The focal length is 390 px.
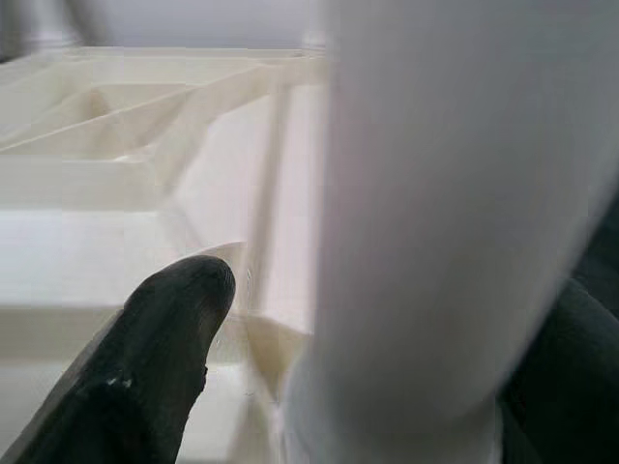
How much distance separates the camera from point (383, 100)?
0.174 ft

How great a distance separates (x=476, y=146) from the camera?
5.1 cm

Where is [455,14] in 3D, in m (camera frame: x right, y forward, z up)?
(0.017, 0.045, 0.025)

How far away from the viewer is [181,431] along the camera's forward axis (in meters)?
0.066

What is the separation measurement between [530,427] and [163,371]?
0.061 m

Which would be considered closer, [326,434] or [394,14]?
[394,14]

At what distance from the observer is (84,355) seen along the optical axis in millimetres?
61

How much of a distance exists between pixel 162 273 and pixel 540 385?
7.2cm

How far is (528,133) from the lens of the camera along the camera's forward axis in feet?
0.161

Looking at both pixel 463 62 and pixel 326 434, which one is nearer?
pixel 463 62

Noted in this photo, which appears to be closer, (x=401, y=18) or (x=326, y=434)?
(x=401, y=18)

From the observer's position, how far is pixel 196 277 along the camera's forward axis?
7.9 centimetres

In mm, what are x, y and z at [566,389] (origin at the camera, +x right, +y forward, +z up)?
(40, 61, -25)

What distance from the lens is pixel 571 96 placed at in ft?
0.153

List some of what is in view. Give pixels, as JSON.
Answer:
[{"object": "leg", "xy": [445, 213]}]

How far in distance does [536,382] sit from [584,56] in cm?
5.0

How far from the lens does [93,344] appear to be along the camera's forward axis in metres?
0.062
